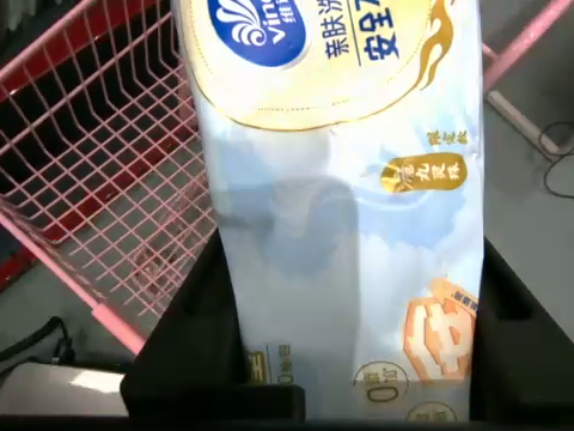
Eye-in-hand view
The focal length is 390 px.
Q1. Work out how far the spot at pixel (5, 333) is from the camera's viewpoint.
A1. The camera is 95.7cm from the spot at pixel (5, 333).

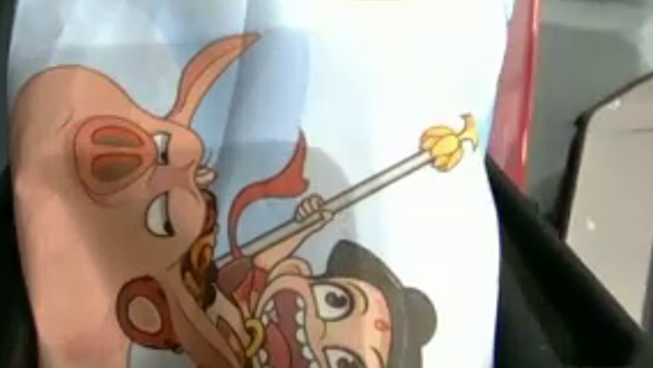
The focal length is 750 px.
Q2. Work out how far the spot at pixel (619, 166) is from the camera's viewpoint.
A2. The camera is 93.3cm from the spot at pixel (619, 166).

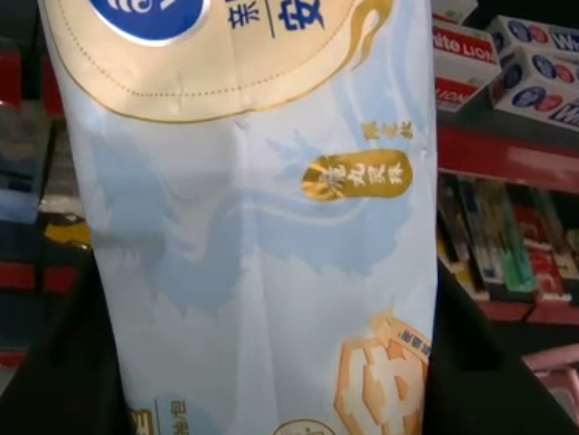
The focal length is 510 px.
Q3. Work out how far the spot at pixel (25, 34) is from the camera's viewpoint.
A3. The camera is 32.6cm from the spot at pixel (25, 34).

